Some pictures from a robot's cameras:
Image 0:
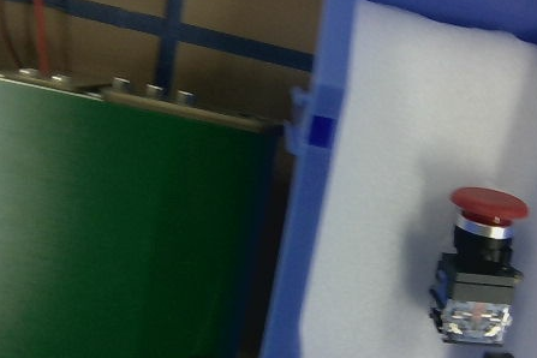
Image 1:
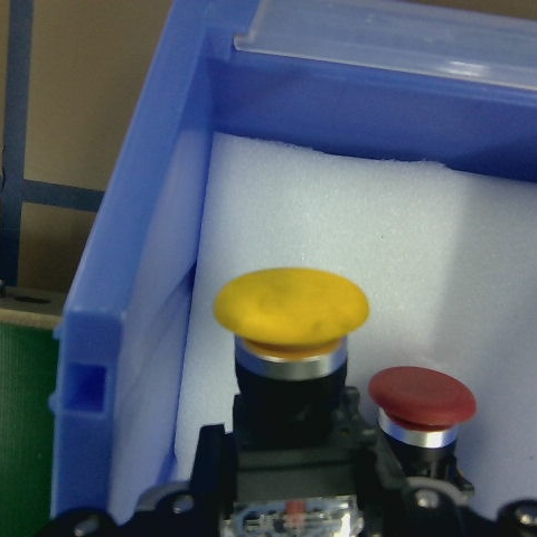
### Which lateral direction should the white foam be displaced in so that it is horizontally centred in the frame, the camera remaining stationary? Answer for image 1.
left

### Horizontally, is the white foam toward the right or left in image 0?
right

